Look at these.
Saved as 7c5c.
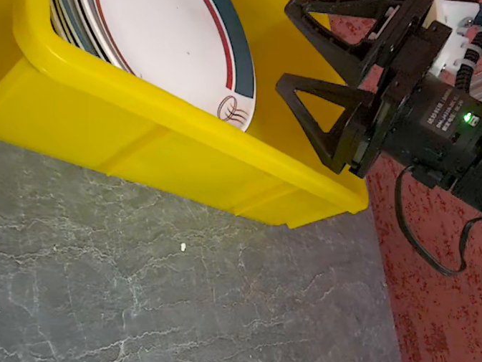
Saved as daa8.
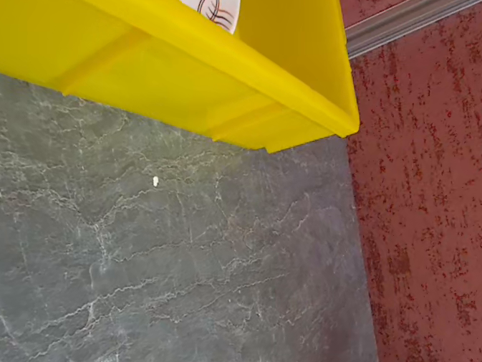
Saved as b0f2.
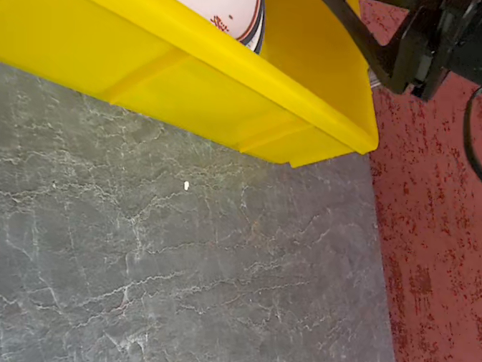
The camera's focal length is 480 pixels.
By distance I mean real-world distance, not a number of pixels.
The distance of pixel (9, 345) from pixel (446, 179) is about 71 cm.
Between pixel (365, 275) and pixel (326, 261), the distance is 12 cm.
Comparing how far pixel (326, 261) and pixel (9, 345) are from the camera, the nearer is pixel (9, 345).
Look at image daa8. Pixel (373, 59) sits 83 cm from the camera.
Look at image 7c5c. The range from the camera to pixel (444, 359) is 74 cm.
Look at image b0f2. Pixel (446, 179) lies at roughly 79 cm from the camera.
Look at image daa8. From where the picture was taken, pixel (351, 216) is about 70 cm away.
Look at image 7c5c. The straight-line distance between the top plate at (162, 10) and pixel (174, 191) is 13 cm.
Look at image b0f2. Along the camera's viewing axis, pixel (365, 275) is 66 cm out.
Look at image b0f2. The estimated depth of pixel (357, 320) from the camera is 60 cm.
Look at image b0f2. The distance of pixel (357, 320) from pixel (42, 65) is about 47 cm.
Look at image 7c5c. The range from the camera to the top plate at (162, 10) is 40 cm.
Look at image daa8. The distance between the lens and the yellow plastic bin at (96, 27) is 21 cm.
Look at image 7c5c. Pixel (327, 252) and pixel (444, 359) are 29 cm apart.
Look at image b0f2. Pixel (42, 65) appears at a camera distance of 27 cm.
